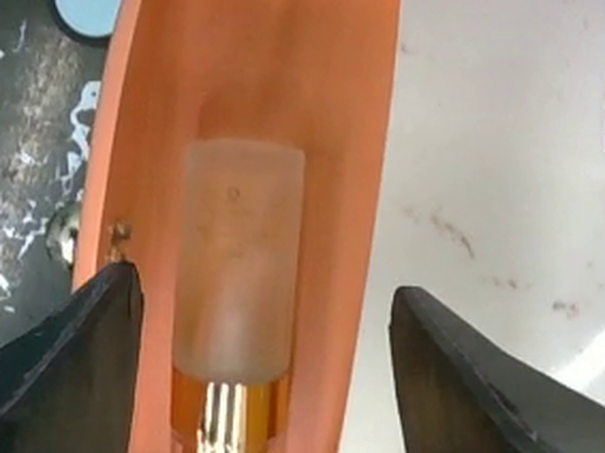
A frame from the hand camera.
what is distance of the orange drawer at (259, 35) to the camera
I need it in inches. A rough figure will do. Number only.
10
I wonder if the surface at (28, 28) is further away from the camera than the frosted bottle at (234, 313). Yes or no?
Yes
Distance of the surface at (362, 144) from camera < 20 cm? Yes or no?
No
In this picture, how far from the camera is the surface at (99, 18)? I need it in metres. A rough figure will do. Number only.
0.39
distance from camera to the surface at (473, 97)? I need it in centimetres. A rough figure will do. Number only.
20
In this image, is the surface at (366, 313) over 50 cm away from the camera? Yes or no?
No
